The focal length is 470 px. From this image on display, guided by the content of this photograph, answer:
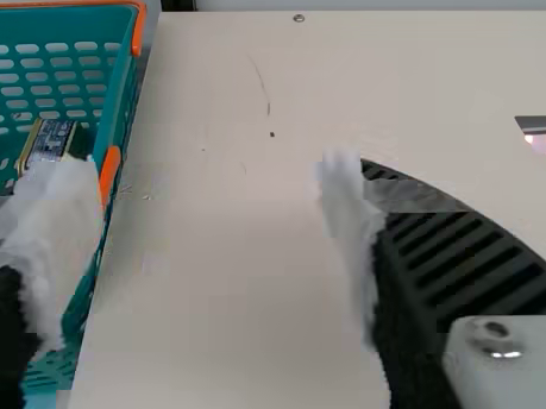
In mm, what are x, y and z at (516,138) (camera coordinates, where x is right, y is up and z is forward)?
(225, 62, 438)

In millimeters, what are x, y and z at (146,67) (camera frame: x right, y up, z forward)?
(-134, 146, 476)

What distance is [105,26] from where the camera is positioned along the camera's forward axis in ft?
1.60

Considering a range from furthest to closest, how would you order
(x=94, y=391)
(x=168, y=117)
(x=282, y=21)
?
(x=282, y=21) → (x=168, y=117) → (x=94, y=391)

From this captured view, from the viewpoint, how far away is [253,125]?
429 millimetres

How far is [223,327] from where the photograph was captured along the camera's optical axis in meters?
0.31

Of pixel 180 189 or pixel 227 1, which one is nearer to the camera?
pixel 180 189

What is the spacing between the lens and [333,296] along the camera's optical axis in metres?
0.33

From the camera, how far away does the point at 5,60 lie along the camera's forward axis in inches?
20.00

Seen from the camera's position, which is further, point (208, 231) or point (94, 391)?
point (208, 231)

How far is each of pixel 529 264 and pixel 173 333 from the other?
0.26 metres

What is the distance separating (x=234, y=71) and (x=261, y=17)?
0.372 ft

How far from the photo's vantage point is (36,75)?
20.77 inches

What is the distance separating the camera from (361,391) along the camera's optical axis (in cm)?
29.4

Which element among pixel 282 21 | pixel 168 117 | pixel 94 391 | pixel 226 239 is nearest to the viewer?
pixel 94 391

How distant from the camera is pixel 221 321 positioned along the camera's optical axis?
31.4 cm

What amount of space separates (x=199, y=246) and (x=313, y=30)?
1.043ft

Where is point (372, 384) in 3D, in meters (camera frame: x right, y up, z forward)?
(0.061, -0.110, 0.296)

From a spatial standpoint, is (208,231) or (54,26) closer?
(208,231)

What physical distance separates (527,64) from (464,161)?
7.13 inches

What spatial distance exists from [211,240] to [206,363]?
90mm

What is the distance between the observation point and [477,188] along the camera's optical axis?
39.8cm

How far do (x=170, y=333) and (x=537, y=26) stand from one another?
0.54m
